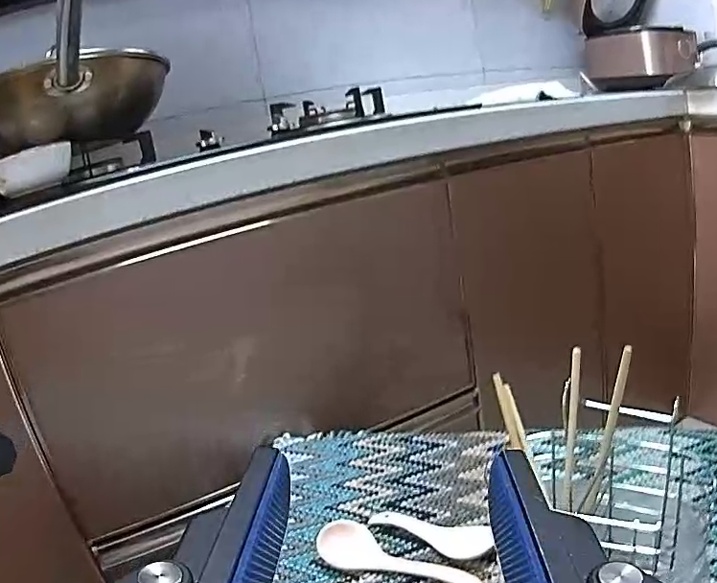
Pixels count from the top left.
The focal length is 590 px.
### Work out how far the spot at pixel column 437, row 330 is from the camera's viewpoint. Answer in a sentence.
In camera coordinates, the spot at pixel column 437, row 330 has a depth of 78.3 centimeters.

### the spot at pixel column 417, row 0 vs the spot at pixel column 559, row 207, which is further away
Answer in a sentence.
Of the spot at pixel column 417, row 0 and the spot at pixel column 559, row 207, the one with the larger depth is the spot at pixel column 417, row 0.

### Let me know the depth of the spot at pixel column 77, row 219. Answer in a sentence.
From where the picture was taken, the spot at pixel column 77, row 219 is about 54.0 centimeters away.

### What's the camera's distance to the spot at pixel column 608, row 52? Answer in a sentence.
The z-distance from the camera to the spot at pixel column 608, row 52 is 137.1 centimeters.

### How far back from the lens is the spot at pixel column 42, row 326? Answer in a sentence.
The distance between the lens and the spot at pixel column 42, row 326 is 54.4 centimeters.

